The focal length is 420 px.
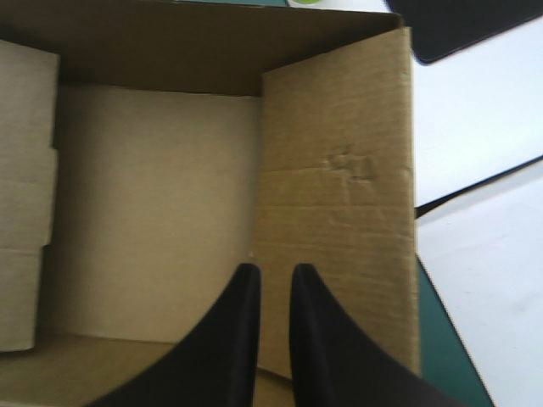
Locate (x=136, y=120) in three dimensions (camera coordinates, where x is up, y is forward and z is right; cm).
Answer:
(4.7, 31.3, -10.0)

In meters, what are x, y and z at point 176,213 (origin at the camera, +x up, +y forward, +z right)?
(-0.021, 0.300, -0.068)

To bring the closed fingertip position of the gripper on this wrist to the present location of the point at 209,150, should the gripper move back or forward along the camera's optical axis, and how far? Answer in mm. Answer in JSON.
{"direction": "forward", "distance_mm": 184}

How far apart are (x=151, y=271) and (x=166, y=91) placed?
0.133 m

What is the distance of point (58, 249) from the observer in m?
0.299

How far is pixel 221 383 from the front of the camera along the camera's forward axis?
2.54 inches

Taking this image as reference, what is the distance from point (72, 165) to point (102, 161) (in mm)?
22

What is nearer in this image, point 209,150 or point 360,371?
point 360,371

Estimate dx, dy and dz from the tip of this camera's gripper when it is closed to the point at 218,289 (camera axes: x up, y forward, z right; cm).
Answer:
(-4.1, 16.8, -3.7)

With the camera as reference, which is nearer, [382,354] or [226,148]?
[382,354]

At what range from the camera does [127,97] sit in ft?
1.036

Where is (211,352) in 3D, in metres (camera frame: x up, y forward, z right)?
(-0.030, 0.075, -0.010)

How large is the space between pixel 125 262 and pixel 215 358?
0.242 metres

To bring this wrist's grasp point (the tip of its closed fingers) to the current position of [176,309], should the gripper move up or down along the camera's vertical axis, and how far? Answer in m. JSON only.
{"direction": "down", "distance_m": 0.054}

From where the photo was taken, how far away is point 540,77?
354 millimetres

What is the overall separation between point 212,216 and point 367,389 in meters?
0.241

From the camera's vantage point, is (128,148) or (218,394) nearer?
(218,394)

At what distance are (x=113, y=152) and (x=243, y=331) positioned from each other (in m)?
0.256

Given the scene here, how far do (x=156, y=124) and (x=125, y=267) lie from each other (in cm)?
10.6

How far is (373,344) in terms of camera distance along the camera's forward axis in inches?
3.14

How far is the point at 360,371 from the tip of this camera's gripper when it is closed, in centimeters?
5.5

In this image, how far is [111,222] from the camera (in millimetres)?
301

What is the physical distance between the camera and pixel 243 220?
297 mm

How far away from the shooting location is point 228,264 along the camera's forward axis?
29.3cm

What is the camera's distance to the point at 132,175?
30.6 centimetres
